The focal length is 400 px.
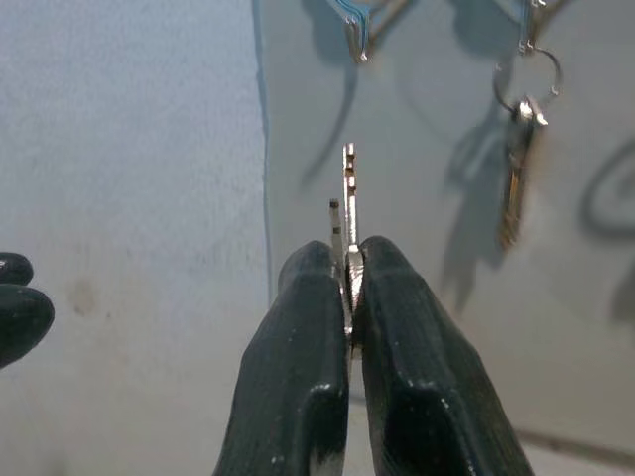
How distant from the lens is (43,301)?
116 millimetres

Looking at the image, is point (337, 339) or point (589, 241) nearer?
point (337, 339)

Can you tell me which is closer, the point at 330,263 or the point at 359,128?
the point at 330,263

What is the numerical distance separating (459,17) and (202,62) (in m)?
0.110

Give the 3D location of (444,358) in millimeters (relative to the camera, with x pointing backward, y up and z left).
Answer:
(-62, -19, -19)

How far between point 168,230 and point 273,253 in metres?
0.065

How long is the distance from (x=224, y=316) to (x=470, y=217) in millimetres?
137

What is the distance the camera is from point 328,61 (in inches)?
6.16

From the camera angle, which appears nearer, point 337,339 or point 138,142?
point 337,339

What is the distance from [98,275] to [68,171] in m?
0.063

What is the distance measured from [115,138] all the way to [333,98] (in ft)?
0.413

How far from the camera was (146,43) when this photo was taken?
0.619ft

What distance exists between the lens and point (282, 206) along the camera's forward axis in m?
0.185

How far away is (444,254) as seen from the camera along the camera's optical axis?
157mm

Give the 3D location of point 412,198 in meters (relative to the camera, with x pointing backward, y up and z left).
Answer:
(-0.157, 0.013, -0.037)

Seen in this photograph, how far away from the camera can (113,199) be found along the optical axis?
0.740 ft

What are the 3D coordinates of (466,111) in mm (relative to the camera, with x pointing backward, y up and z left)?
(-141, 43, -52)

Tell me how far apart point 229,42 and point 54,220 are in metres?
0.157

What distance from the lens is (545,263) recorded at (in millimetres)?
140

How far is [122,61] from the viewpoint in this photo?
0.645 feet

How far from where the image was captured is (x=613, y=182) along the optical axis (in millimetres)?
124

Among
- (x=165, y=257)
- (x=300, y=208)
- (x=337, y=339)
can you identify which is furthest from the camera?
(x=165, y=257)

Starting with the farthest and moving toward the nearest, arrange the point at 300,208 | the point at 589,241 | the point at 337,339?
the point at 300,208
the point at 589,241
the point at 337,339
